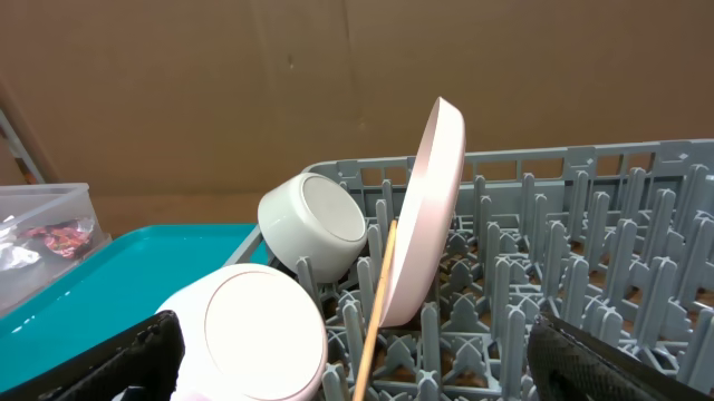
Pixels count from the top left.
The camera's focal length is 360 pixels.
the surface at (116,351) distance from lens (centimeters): 7
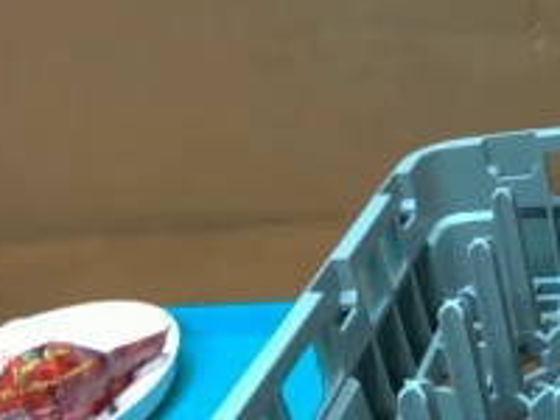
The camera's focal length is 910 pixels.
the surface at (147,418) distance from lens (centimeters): 50
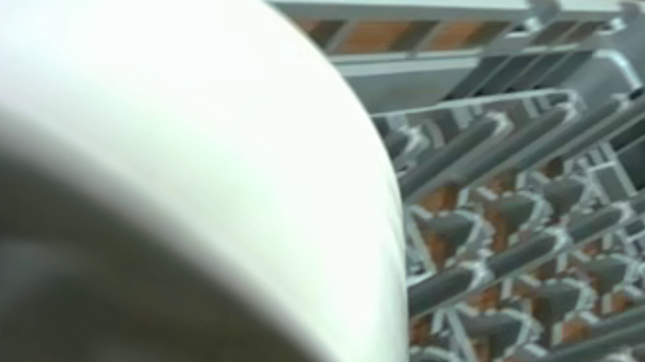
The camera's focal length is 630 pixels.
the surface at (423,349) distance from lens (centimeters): 27
